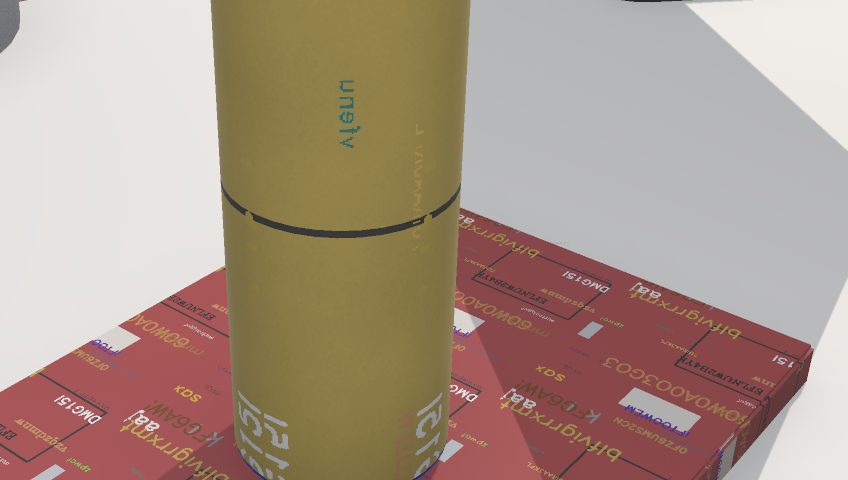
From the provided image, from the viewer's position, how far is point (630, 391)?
34.5 centimetres

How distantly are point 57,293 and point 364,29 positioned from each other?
19.7 cm

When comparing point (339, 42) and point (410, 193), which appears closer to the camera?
point (339, 42)

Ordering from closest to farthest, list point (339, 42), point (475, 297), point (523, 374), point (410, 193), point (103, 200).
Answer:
point (339, 42), point (410, 193), point (523, 374), point (475, 297), point (103, 200)

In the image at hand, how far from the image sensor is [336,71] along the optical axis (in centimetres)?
24.4

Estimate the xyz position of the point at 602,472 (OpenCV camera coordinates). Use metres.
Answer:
(0.044, 0.057, 0.316)

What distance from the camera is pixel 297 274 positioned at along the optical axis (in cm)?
26.8

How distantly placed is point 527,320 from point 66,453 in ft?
0.440

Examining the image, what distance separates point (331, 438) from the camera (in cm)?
28.9

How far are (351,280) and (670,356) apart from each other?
126 mm

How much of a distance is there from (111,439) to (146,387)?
0.022 metres

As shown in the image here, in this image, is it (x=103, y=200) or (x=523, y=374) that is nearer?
(x=523, y=374)

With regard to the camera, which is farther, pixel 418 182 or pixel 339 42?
pixel 418 182

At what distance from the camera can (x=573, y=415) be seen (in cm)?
33.5

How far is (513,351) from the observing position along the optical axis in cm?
35.9

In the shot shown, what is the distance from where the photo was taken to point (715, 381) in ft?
1.148

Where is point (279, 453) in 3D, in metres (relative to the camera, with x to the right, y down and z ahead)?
(-0.033, 0.049, 0.296)

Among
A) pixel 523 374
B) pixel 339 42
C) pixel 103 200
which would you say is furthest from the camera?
pixel 103 200

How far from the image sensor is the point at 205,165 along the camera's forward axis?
47.6 centimetres

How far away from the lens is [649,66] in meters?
0.571

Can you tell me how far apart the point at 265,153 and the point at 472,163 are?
233 millimetres

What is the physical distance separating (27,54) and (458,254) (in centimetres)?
25.7

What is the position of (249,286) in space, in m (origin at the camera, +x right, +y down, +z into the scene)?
(-0.038, 0.010, 0.278)
